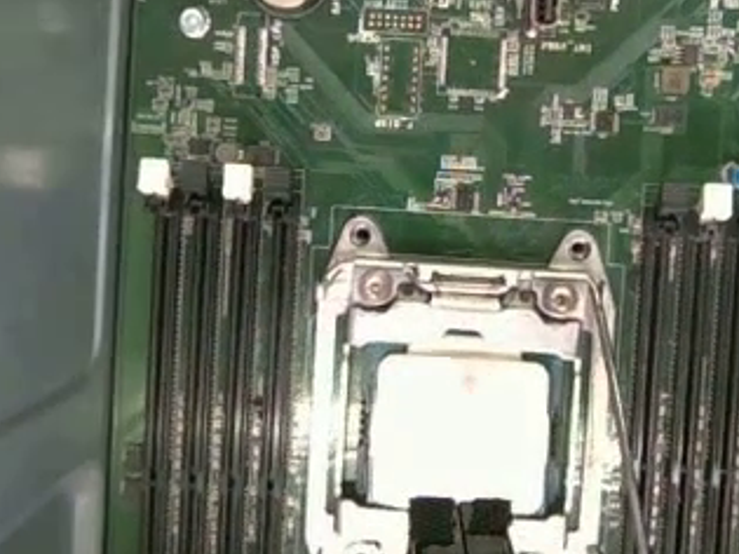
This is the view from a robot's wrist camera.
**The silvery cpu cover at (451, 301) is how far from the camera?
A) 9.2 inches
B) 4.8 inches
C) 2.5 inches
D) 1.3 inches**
A

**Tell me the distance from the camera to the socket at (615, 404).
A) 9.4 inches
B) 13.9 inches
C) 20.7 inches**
A

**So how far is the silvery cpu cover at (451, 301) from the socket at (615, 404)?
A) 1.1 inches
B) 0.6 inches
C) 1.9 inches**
C

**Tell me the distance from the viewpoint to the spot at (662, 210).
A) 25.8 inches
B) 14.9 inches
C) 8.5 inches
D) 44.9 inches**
C

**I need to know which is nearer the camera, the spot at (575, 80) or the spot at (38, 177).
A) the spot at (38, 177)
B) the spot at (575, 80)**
A

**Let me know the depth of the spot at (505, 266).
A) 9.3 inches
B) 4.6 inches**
A

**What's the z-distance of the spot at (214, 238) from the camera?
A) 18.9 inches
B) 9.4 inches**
B

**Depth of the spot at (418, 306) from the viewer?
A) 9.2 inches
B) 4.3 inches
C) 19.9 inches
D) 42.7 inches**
A

